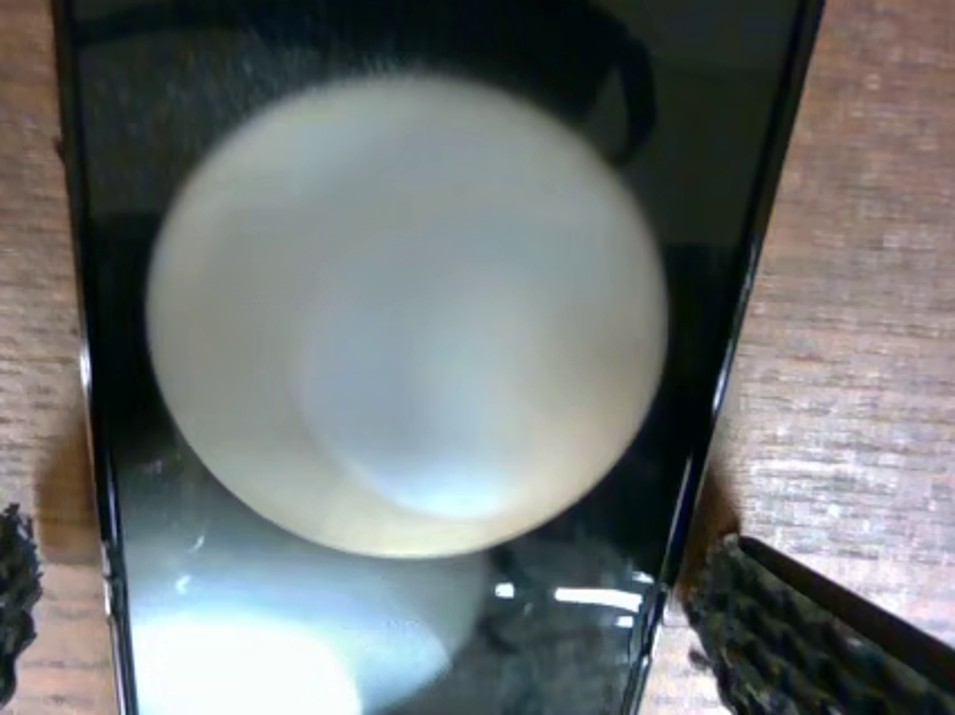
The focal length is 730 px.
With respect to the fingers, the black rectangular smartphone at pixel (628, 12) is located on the right.
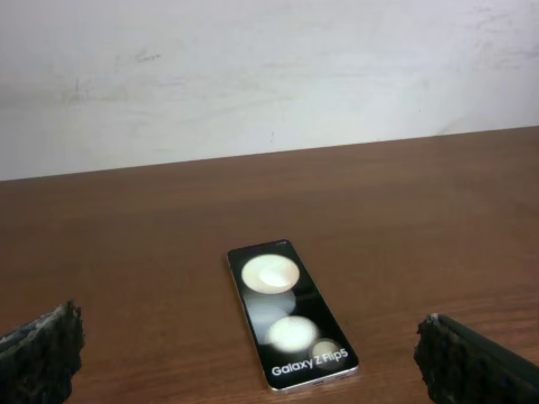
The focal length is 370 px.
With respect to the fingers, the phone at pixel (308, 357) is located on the right.
